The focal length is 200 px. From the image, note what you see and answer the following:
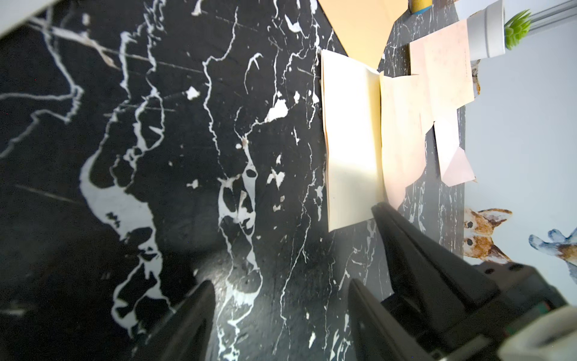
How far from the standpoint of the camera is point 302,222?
0.15 meters

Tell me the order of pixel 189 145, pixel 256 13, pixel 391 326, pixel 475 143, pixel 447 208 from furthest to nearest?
pixel 475 143, pixel 447 208, pixel 256 13, pixel 189 145, pixel 391 326

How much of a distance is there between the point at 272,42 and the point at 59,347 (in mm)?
170

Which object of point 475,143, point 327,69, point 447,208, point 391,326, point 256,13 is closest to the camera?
point 391,326

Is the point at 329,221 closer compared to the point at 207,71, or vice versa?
the point at 207,71

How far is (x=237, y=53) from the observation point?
11.7 cm

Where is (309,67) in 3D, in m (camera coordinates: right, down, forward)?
(0.021, -0.079, 0.157)

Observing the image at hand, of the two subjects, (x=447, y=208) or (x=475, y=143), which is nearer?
(x=447, y=208)

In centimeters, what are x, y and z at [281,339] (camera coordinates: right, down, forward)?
(-0.1, 10.4, 13.7)

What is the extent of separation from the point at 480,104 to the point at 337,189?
2.450 ft

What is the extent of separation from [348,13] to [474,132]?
0.68 meters

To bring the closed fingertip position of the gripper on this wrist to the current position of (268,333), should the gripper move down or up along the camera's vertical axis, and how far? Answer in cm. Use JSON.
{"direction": "down", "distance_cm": 4.5}

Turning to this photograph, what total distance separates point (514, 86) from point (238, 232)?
863mm

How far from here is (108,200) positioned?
8.0cm

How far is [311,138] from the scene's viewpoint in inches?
6.22

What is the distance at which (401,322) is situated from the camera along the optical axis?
12.7 cm

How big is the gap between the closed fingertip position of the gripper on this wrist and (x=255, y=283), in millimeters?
35

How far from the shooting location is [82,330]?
0.07 meters

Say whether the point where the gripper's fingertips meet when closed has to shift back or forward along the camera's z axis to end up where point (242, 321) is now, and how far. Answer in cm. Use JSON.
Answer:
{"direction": "forward", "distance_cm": 2.3}

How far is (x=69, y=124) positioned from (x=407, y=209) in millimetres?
342

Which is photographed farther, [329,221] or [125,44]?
[329,221]

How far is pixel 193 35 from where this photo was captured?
0.10 m

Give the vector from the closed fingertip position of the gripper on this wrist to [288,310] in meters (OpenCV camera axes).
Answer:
(0.004, 0.038, 0.046)

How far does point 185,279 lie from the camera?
98 mm

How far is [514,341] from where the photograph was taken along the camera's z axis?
10.5 centimetres

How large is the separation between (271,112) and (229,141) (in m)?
0.04

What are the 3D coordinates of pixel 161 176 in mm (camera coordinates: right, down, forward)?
(-55, 0, 92)
